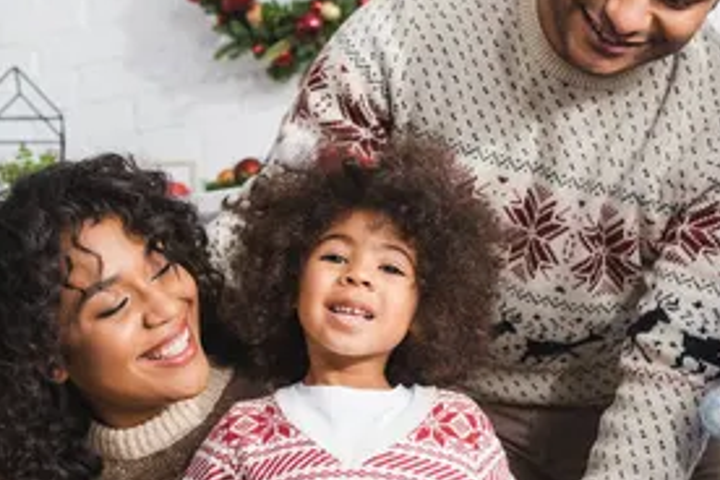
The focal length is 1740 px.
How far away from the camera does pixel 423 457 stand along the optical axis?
1.47 metres

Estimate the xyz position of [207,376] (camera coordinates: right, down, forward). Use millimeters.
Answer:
(-139, 125, 1583)

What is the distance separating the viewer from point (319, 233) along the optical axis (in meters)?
1.57

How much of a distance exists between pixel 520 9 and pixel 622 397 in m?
0.44

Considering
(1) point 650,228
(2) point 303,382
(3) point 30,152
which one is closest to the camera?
(2) point 303,382

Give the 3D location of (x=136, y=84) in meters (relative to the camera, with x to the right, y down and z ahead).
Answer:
(-0.48, -0.33, 3.70)

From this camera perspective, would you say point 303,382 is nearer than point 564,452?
Yes

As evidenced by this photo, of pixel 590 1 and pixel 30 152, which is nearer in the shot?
pixel 590 1

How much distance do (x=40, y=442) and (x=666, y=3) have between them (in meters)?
0.75

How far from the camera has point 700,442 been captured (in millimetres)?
1872

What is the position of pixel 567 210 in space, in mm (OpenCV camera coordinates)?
(224, -33, 1921)

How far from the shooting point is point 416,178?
1.59 m

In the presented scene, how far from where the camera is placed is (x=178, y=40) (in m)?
3.68

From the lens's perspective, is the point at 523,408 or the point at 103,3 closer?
the point at 523,408

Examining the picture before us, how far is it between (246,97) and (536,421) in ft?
5.53

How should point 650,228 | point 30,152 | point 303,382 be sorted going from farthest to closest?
point 30,152 > point 650,228 > point 303,382

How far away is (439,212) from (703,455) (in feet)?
2.13

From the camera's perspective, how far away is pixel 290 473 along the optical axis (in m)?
1.45

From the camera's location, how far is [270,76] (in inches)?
140

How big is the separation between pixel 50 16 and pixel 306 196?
2365mm

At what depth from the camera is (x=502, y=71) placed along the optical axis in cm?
194

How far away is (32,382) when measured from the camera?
5.08ft

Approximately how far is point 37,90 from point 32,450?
2.33 m
